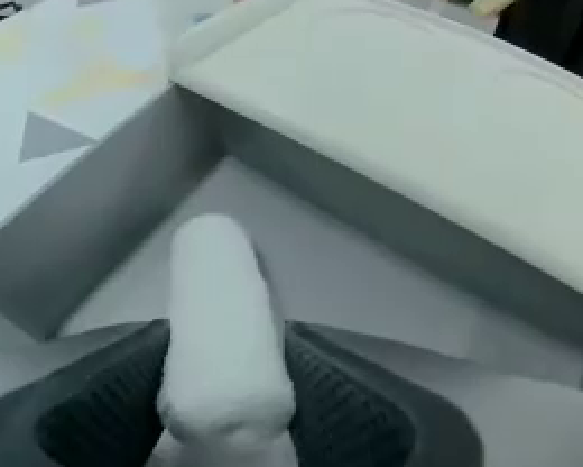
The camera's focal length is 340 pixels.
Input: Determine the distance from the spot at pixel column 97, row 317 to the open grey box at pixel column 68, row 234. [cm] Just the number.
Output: 4.5
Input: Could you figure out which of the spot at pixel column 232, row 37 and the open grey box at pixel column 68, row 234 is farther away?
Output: spot at pixel column 232, row 37
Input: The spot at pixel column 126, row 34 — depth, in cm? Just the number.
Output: 27.6
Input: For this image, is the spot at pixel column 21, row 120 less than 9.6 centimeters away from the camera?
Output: no
